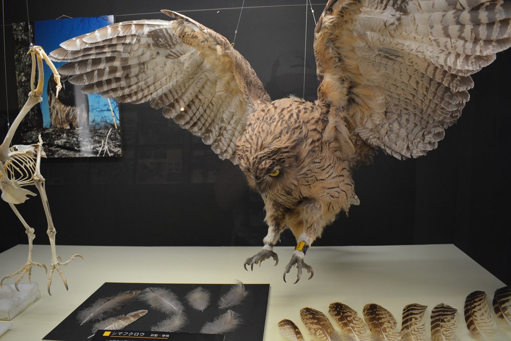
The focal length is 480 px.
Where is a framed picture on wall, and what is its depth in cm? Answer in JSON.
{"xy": [71, 105], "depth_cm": 183.7}
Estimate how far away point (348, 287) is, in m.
1.762
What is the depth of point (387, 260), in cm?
192.9
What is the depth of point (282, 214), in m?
1.730
